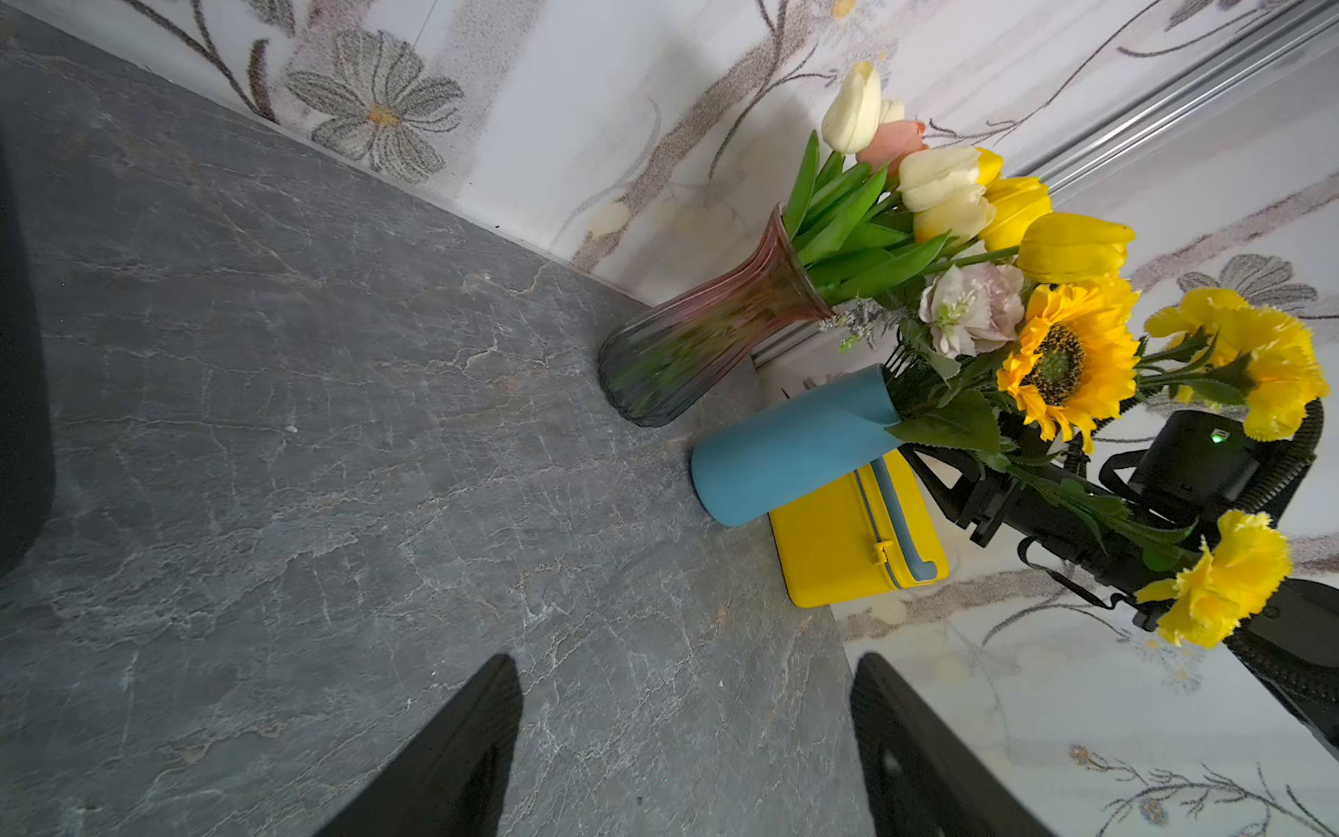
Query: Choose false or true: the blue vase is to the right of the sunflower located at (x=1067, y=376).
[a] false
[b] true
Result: a
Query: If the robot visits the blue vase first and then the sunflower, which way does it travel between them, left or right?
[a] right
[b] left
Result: a
